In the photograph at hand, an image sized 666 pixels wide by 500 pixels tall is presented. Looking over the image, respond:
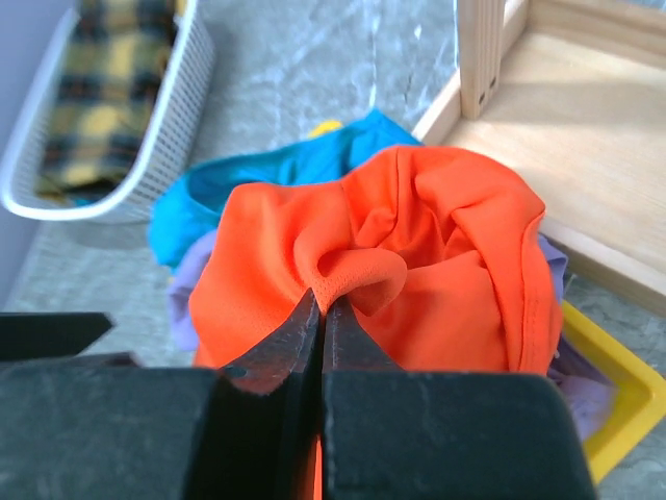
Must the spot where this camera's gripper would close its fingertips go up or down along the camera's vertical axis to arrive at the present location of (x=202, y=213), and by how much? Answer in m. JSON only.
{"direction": "up", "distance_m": 0.049}

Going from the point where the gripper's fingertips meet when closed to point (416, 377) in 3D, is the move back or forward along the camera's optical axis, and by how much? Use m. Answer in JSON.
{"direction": "back", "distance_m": 0.115}

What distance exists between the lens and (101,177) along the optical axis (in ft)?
1.622

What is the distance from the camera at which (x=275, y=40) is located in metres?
0.576

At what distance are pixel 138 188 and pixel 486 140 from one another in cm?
38.8

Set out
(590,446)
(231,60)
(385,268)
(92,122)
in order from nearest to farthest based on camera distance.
(385,268)
(590,446)
(92,122)
(231,60)

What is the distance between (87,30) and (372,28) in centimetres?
40.4

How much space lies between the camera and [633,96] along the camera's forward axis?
39.2cm

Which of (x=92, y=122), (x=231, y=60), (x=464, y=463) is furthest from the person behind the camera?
(x=231, y=60)

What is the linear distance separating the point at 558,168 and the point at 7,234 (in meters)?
0.741

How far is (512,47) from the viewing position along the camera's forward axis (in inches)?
17.61

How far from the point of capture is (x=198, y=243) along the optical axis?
1.189ft

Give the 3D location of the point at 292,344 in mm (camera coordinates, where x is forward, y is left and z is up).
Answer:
(93, 11, -22)

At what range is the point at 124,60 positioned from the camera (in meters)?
0.542

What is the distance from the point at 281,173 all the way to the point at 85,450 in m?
0.401

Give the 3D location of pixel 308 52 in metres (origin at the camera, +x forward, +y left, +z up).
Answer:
(0.549, 0.044, 0.263)

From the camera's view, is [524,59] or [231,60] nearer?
[524,59]

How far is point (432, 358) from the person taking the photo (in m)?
0.166

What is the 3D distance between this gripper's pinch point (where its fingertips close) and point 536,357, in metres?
0.113

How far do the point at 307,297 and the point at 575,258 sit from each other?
29.0 centimetres

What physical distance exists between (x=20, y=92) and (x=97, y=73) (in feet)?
0.470

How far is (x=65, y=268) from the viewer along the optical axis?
0.566 m

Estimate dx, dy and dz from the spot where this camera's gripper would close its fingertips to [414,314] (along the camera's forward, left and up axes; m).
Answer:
(0.021, -0.036, -0.009)

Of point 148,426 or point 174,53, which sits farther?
point 174,53

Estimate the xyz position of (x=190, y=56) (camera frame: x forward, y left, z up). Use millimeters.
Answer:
(543, 201, 256)

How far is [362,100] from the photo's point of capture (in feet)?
1.628

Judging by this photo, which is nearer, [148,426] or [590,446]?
[148,426]
